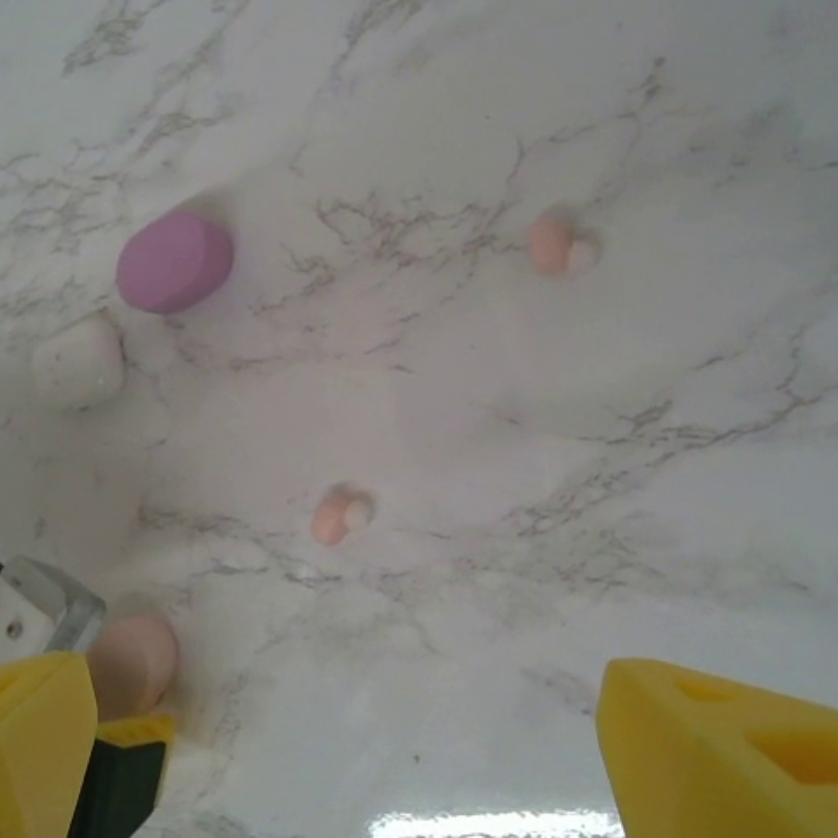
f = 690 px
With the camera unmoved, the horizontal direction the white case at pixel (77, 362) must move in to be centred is right.
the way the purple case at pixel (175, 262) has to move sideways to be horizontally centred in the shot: right.
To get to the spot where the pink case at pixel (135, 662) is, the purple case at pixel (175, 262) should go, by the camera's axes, 1 in left, 7 in down and 0 in forward.
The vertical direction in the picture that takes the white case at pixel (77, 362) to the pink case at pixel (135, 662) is down.
